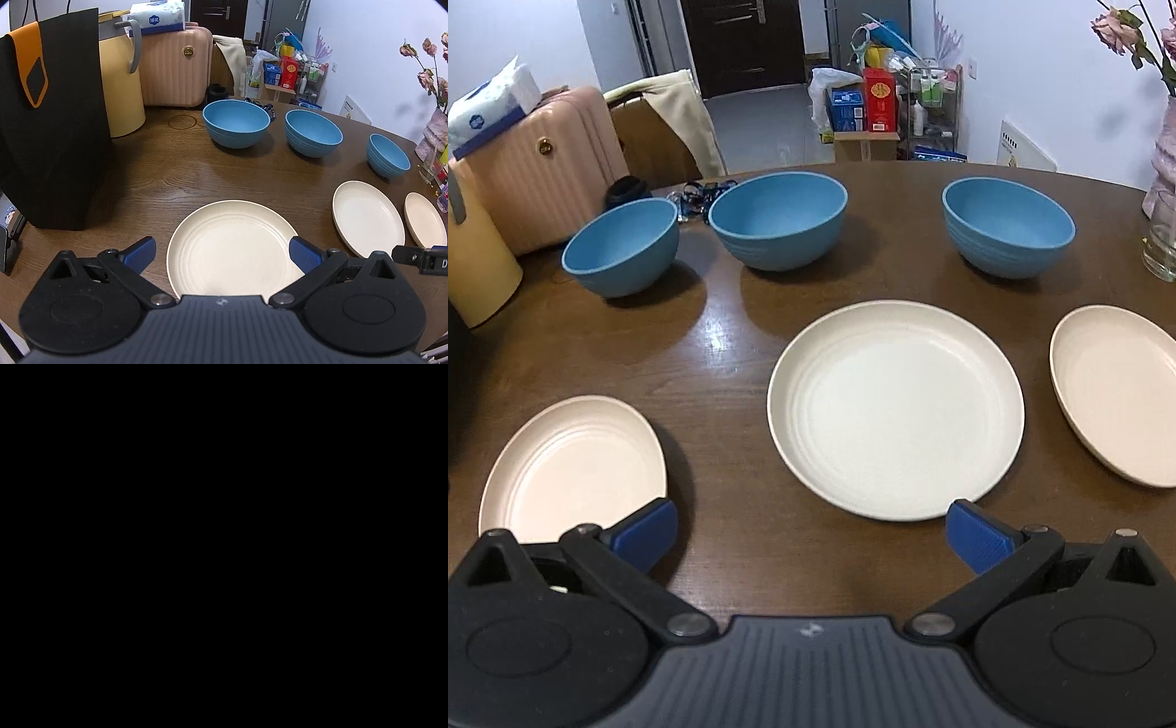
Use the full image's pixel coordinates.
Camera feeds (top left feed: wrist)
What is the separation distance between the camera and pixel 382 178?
1.526ft

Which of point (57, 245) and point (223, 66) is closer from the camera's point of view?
point (57, 245)

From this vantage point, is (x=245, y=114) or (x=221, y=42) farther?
(x=221, y=42)

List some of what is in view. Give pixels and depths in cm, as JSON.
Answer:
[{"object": "large plate", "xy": [232, 246], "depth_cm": 30.6}]

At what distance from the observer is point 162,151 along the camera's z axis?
45.0cm

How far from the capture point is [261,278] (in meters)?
0.276

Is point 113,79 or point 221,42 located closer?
point 113,79

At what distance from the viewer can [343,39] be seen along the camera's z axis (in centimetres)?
131.2

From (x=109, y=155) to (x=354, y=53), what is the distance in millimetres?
1837

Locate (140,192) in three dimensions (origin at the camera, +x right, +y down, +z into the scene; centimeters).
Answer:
(-15.5, 1.1, 36.8)

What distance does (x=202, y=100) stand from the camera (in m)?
0.563

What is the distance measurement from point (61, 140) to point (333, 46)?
2.271m

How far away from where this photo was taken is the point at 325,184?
16.59 inches

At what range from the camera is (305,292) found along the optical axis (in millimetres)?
64

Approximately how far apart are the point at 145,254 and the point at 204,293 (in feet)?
0.563

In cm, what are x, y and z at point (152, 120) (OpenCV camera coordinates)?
(-19.5, -18.0, 53.2)

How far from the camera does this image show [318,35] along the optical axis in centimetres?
181.7

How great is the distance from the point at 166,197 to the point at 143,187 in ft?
0.175
